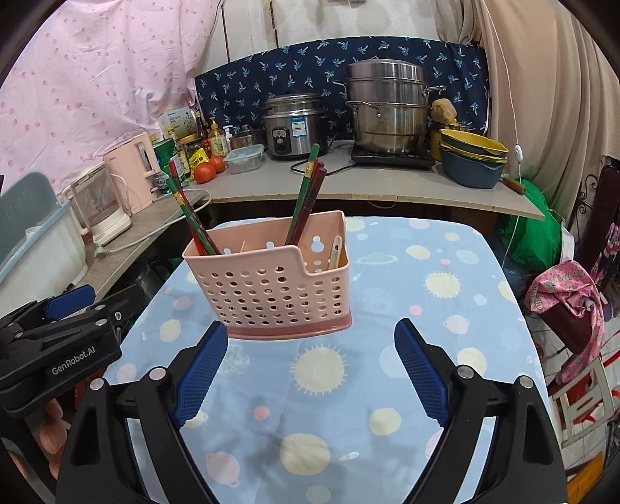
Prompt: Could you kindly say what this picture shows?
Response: The picture shows a gripper in front of a pink utensil basket on a cloth-covered table, with a cluttered kitchen counter behind it.

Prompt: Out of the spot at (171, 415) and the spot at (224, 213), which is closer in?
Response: spot at (171, 415)

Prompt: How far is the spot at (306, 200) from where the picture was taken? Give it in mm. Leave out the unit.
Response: 229

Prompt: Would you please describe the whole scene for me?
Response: A pink perforated basket holding chopsticks and a pale-handled utensil stands on a table with a blue patterned cloth, and a black gripper with blue pads reaches in from the near edge. Behind it is a counter with a rice cooker, a tall steamer pot, bottles, tomatoes and stacked basins. Curtains and a dark blue patterned covering hang along the back.

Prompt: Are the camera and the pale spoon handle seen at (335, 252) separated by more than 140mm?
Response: yes

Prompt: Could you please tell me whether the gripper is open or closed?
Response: The gripper is open, with its two jaws spread well apart.

